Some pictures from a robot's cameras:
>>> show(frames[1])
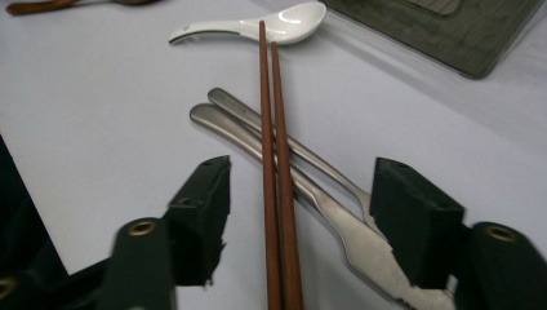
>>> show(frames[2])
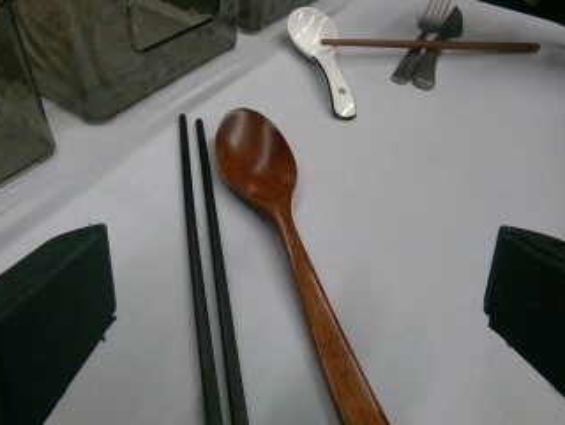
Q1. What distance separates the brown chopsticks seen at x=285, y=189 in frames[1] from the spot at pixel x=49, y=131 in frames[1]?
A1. 18.5 cm.

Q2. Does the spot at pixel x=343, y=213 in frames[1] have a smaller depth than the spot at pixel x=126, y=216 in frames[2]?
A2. Yes.

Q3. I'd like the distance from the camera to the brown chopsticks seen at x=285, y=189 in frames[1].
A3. 15.0 cm.

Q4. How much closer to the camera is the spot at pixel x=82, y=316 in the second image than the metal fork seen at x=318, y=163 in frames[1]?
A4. 9.2 cm.

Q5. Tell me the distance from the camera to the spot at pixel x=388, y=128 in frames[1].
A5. 17.4 cm.

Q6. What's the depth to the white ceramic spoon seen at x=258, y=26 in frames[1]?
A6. 22.5 cm.

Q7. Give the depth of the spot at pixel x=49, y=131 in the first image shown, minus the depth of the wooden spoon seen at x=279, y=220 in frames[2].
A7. 3.0 cm.

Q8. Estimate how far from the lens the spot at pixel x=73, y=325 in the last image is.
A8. 6.8 cm.

